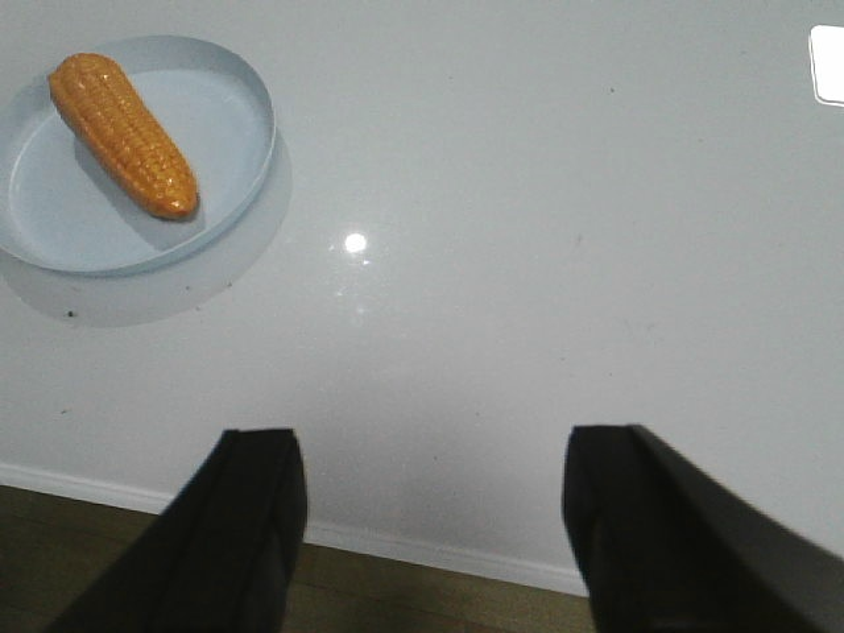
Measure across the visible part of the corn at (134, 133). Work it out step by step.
Real span: about 3.9 cm
Edges: (98, 159), (154, 119)
Span in pixels = sqrt((154 - 98)^2 + (159 - 119)^2) = 69 px
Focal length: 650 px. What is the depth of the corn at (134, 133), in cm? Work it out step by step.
Distance from the camera = focal length * real span / span in pixels = 650 * 3.9 / 69 = 36.7 cm
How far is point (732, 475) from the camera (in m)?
0.31
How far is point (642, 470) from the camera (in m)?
0.10
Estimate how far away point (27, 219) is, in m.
0.40
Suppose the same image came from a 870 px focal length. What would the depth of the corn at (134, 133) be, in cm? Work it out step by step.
Distance from the camera = focal length * real span / span in pixels = 870 * 3.9 / 69 = 49.2 cm
